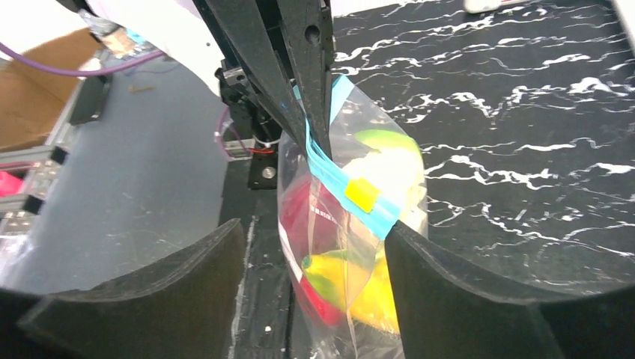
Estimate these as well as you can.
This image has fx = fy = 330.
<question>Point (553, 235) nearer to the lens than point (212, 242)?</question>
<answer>nope</answer>
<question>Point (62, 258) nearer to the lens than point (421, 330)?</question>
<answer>nope</answer>
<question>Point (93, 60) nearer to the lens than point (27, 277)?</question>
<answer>nope</answer>
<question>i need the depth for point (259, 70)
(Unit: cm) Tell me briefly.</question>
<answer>Maybe 16.5 cm.</answer>
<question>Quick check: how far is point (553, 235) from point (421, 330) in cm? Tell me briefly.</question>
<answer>Around 33.5 cm.</answer>
